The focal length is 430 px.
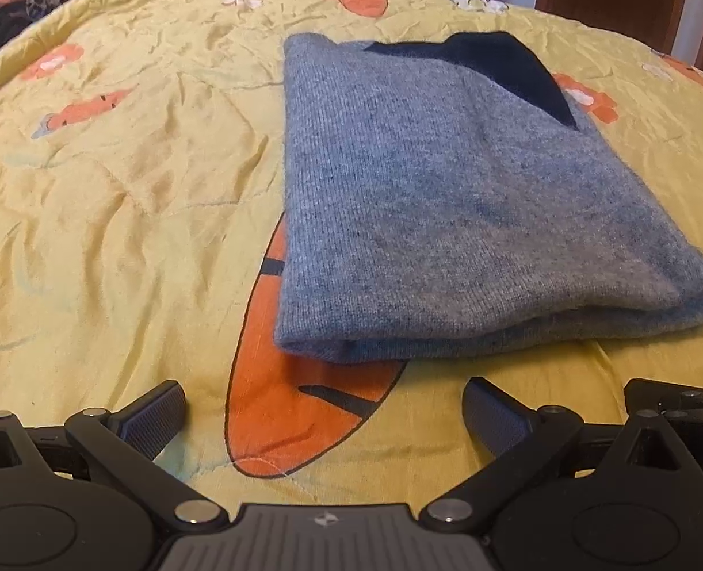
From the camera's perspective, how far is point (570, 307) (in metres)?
0.151

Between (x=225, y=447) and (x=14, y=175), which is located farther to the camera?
(x=14, y=175)

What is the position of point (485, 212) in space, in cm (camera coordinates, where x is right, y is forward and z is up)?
(5.7, 17.6, 3.1)

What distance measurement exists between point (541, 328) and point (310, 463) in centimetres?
9.9

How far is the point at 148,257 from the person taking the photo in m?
0.184

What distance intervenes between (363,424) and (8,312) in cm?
16.7

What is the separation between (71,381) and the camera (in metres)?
0.140

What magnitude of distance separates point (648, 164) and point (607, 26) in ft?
7.643

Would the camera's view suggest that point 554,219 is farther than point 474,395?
Yes

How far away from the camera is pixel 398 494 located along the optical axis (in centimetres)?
12.7

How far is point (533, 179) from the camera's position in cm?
19.5

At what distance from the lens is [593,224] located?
7.16 inches

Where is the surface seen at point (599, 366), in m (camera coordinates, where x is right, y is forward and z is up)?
(0.106, 0.159, -0.034)

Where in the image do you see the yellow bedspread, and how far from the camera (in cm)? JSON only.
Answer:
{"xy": [71, 186], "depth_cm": 21.4}

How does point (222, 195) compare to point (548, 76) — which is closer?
point (222, 195)

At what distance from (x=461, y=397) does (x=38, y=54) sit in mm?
613

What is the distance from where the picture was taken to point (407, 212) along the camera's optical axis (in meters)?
0.167

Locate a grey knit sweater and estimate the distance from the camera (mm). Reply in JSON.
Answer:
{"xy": [456, 198], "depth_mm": 175}

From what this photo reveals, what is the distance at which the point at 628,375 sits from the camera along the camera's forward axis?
15.6 centimetres
